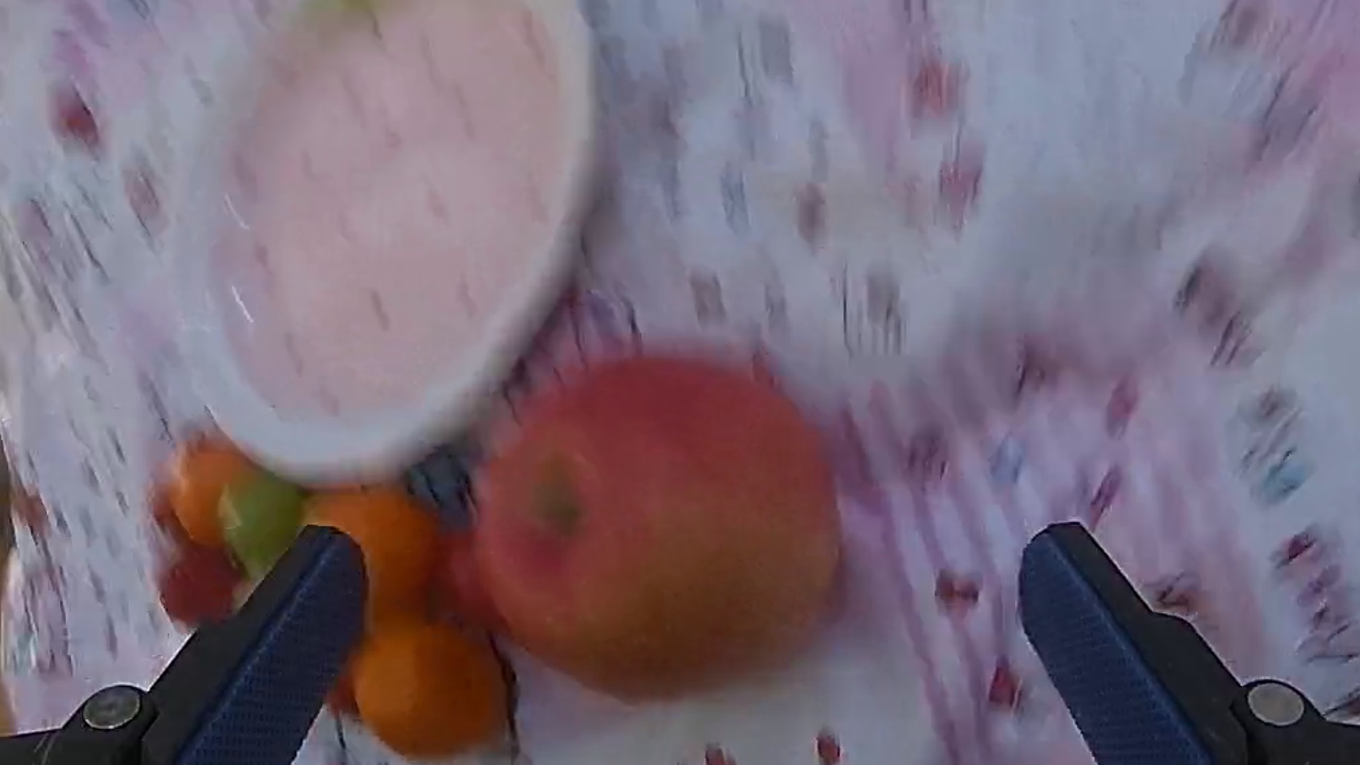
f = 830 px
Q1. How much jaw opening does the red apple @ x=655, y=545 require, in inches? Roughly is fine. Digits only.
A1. 3

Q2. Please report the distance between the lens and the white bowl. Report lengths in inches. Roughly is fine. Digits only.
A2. 9

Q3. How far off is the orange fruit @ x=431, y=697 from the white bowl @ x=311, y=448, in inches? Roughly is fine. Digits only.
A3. 4

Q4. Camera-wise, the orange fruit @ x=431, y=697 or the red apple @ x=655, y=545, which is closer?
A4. red apple

